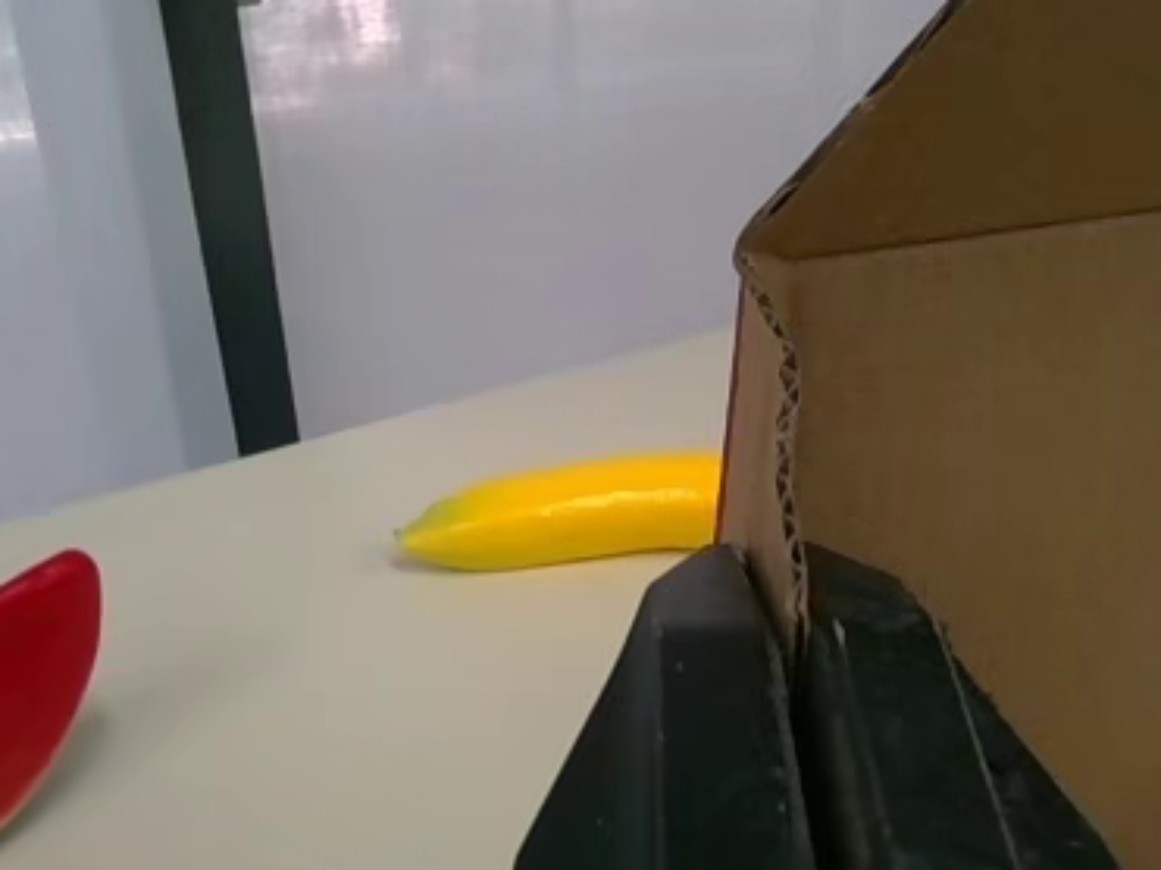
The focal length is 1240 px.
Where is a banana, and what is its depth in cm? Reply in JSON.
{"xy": [621, 505], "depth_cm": 45.3}
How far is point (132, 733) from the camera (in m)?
0.372
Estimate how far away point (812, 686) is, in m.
0.073
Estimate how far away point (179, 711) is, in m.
0.382
